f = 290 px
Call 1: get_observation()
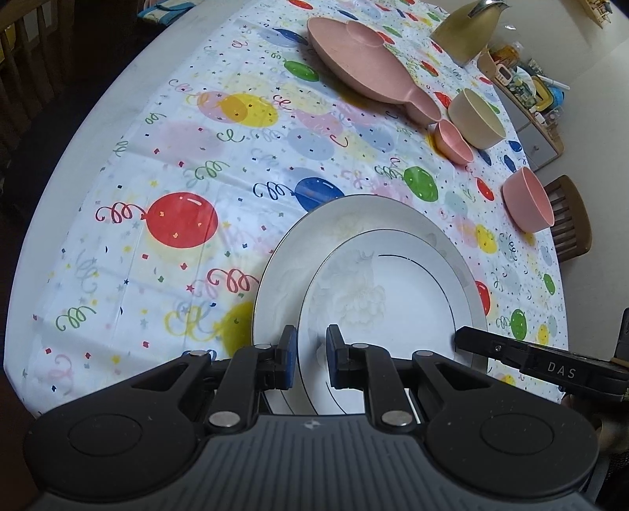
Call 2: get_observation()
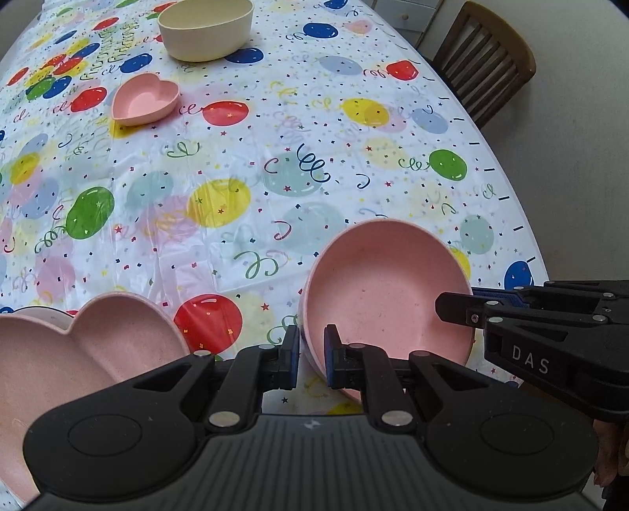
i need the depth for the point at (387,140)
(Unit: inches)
10.4 inches
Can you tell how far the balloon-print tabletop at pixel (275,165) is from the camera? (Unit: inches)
9.1 inches
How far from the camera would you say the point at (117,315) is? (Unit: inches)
5.0 inches
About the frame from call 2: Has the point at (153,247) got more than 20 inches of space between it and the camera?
no
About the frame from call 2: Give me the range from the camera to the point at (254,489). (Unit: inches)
1.6 inches
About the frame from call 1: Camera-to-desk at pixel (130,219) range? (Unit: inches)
6.4 inches
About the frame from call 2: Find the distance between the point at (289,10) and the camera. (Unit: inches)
12.7 inches
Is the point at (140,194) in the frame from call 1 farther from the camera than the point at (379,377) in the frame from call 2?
yes
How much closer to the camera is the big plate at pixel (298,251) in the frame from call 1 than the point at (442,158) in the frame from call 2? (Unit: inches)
4.0 inches
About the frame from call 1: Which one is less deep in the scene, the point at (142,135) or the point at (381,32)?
the point at (142,135)
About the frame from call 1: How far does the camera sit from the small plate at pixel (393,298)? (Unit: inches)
7.8 inches
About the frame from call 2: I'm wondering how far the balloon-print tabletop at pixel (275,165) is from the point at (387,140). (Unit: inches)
4.6 inches
